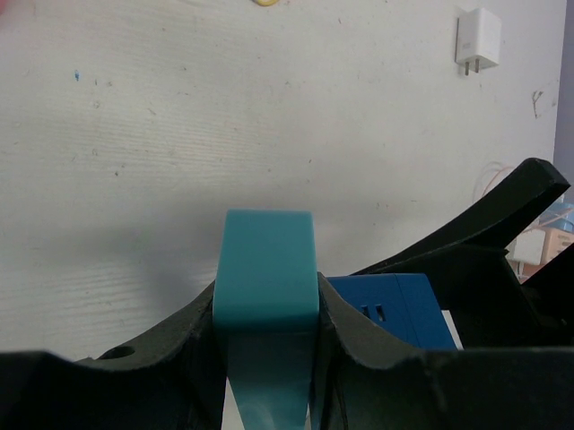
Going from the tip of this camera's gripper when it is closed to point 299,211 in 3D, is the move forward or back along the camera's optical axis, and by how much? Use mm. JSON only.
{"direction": "back", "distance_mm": 22}

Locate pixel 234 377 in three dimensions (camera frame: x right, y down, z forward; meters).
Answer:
(-0.020, 0.056, 0.121)

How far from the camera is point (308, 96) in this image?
0.315 metres

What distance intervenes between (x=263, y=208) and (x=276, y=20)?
158 millimetres

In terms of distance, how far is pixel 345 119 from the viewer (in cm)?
34.2

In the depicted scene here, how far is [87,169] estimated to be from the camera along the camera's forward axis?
0.223 metres

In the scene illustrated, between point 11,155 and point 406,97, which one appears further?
point 406,97

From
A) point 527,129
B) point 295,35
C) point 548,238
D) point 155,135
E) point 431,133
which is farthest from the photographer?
point 527,129

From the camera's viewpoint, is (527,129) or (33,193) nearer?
(33,193)

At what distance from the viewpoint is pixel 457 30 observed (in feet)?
1.424

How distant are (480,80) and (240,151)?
0.379 metres

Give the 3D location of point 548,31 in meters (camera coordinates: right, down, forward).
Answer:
(0.426, -0.311, 0.577)

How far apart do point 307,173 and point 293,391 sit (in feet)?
0.714

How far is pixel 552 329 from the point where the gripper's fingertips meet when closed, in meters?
0.129

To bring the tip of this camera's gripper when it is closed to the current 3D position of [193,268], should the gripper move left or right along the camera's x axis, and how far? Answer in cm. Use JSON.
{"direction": "left", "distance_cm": 6.8}

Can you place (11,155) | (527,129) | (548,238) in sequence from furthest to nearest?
1. (527,129)
2. (548,238)
3. (11,155)

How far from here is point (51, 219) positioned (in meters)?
0.214

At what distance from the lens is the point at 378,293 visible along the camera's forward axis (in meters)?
0.157

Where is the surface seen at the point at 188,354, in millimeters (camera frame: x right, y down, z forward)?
(-22, 29, 75)

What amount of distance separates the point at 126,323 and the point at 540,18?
2.364 ft

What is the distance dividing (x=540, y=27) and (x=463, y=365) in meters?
0.726

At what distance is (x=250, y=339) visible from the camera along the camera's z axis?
0.103 meters

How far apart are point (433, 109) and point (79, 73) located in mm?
366

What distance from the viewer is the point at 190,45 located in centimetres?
25.3

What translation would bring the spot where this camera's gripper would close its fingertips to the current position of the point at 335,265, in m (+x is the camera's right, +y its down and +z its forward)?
(0.051, 0.023, 0.201)

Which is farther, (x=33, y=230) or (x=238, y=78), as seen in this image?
(x=238, y=78)

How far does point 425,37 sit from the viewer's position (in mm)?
400
